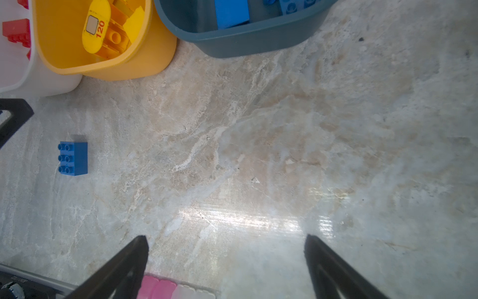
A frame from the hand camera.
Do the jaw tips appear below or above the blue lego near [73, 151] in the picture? below
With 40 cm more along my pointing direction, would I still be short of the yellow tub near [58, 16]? no
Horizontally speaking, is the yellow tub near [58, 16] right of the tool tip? no
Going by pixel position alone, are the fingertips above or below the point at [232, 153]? below
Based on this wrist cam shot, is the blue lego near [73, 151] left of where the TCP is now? yes
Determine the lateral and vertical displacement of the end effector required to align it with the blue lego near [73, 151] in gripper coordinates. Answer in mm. 227 mm left, 28 mm down
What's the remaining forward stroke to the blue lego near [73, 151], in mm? 165 mm
